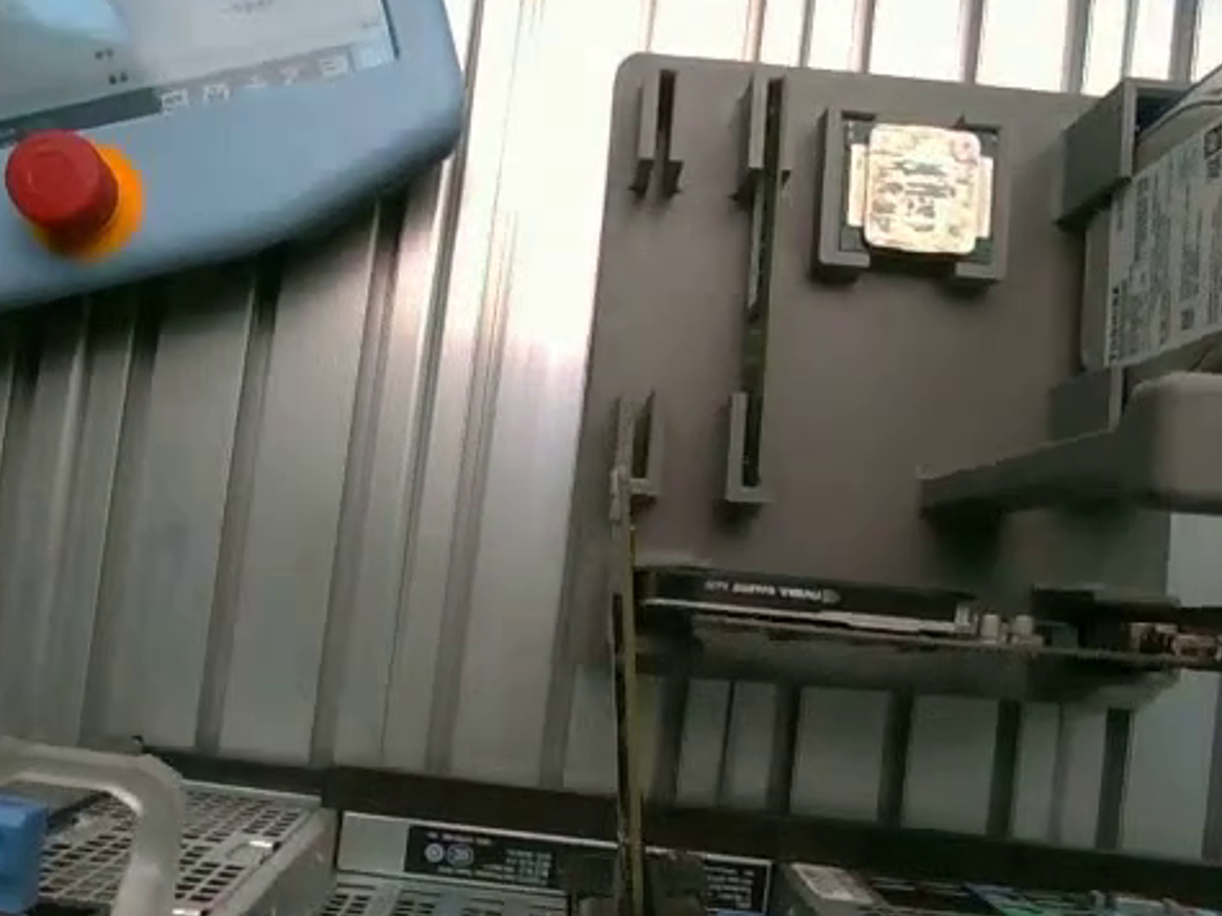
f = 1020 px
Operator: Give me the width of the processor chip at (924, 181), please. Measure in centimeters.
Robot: 4.4 centimeters
